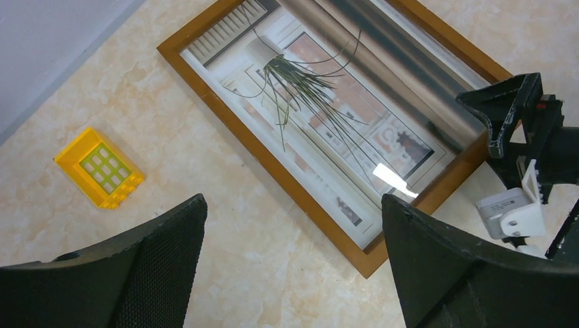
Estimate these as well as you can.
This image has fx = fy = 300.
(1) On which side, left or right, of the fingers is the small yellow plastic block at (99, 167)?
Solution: Left
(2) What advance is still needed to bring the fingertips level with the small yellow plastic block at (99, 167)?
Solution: Around 18.6 cm
